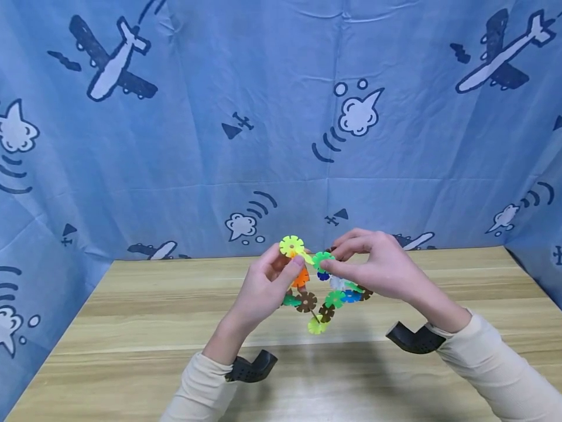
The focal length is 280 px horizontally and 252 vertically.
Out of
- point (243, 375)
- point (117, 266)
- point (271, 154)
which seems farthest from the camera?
point (117, 266)

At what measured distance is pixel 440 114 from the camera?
1.592ft

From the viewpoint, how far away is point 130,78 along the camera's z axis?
0.475 metres

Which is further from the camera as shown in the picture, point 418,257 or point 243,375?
point 418,257

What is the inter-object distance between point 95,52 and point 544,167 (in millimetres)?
859

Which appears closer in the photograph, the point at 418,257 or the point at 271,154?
the point at 271,154

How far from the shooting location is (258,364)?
1.215 ft

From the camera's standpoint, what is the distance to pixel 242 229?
2.203 feet

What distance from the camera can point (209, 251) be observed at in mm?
718

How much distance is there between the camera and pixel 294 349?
0.517 m

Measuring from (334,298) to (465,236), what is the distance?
0.470m

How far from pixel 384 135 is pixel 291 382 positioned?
51.5 cm

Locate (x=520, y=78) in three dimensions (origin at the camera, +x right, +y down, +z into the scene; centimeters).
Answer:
(40.2, -24.7, 43.6)

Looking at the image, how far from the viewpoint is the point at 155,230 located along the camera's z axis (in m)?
0.676

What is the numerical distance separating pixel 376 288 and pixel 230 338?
0.187 metres

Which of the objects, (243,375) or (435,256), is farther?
(435,256)

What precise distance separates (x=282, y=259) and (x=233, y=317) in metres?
0.102

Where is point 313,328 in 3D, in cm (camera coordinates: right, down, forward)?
(4.6, 18.3, 39.0)

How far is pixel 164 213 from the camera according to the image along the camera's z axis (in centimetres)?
64.6

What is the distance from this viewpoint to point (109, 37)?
0.444 m

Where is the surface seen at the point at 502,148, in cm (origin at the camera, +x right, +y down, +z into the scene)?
(43.5, -13.7, 51.5)

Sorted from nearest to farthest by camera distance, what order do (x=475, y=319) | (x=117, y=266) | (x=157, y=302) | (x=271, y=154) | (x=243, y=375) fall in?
1. (x=475, y=319)
2. (x=243, y=375)
3. (x=271, y=154)
4. (x=157, y=302)
5. (x=117, y=266)

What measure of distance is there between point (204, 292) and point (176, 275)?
0.092 metres
